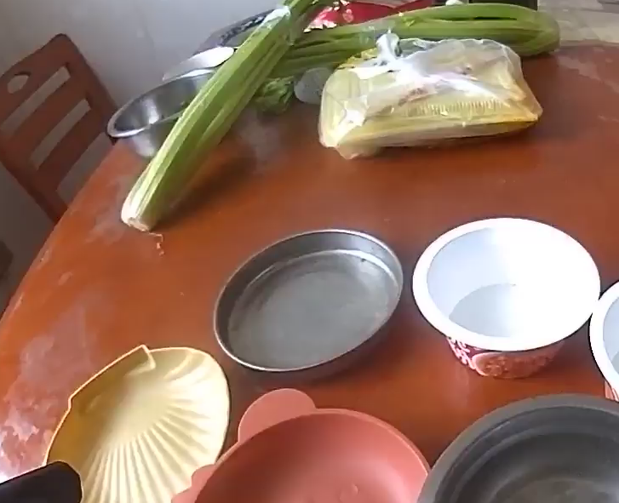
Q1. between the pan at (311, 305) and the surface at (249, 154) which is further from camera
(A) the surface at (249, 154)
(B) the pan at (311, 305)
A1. (A)

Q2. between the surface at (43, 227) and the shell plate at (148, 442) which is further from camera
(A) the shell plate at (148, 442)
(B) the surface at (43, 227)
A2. (B)

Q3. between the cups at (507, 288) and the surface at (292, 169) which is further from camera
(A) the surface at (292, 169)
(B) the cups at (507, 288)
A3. (A)

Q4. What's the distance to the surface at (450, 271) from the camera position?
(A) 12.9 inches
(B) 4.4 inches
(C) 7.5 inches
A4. (A)

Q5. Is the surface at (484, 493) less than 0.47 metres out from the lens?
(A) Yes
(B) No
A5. (A)

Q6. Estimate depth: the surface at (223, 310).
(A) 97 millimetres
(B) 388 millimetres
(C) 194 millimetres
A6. (B)

